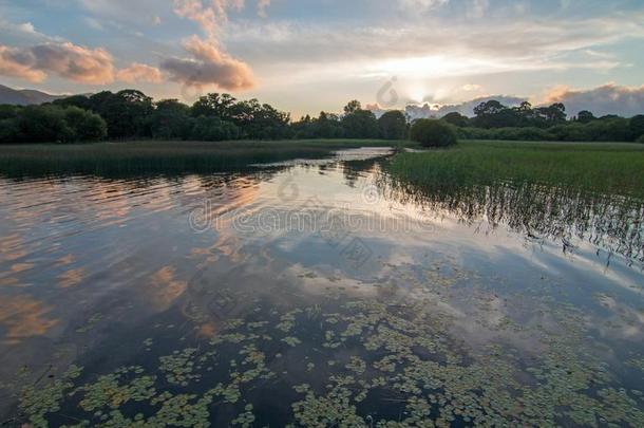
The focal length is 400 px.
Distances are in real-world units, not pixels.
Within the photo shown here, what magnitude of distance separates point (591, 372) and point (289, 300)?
18.7 ft

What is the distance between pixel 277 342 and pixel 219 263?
470 centimetres

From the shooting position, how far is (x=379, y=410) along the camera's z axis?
5.48 metres

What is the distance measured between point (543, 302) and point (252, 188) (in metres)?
19.9

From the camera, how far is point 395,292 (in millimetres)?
9523

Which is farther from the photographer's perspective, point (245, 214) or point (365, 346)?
point (245, 214)

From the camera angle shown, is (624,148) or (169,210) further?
(624,148)

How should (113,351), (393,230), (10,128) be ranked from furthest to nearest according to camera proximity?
(10,128) → (393,230) → (113,351)

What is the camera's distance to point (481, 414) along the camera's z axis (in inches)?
214

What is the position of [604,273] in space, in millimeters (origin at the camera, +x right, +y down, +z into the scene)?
(7866, 1647, 11086)

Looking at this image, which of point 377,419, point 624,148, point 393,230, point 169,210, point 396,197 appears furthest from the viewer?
point 624,148

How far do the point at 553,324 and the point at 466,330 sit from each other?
191cm

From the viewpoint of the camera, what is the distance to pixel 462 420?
17.5ft

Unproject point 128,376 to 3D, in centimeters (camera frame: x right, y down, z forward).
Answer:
(-294, 247, 604)

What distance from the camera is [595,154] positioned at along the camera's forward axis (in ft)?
117

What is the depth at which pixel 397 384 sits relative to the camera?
19.9 ft

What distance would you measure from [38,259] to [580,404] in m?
13.1

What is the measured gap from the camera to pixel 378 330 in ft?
25.2

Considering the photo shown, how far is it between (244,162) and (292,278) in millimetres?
41764

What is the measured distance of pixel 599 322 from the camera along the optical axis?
8.23 meters

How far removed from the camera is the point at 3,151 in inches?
2060

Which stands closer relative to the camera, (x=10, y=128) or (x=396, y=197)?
(x=396, y=197)

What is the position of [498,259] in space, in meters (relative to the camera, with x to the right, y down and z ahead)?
(5.37, 1.38, 12.09)
